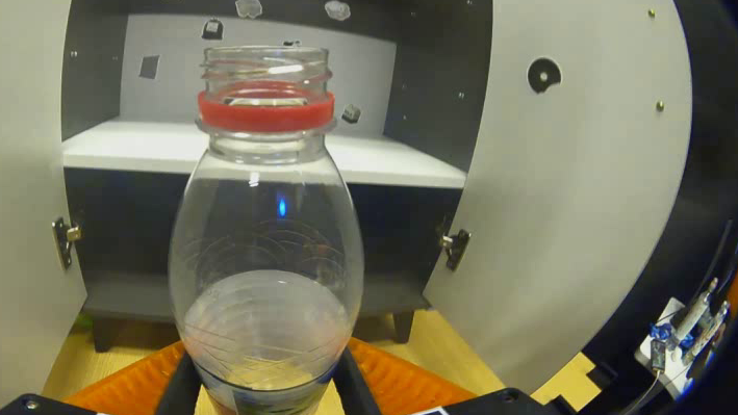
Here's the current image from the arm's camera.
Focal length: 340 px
**Could you check which is nearer to the camera, the spot at (x=384, y=104) or the spot at (x=523, y=17)?**
the spot at (x=523, y=17)

**In terms of depth, which comes first from the camera: the spot at (x=94, y=377) or the spot at (x=173, y=380)?**
the spot at (x=173, y=380)

**depth check: the spot at (x=215, y=342) vs the spot at (x=463, y=235), which is farther**
the spot at (x=463, y=235)

**Checking: how far is the spot at (x=16, y=19) from my camera right now? No need to be exact.**
8 centimeters

**Estimate the distance that separates the spot at (x=215, y=342) and the spot at (x=384, y=104). No need to be exact.**
61 centimeters

**Estimate the true distance between the spot at (x=16, y=19) and the spot at (x=463, y=235). No need to be exact.**
50 centimeters

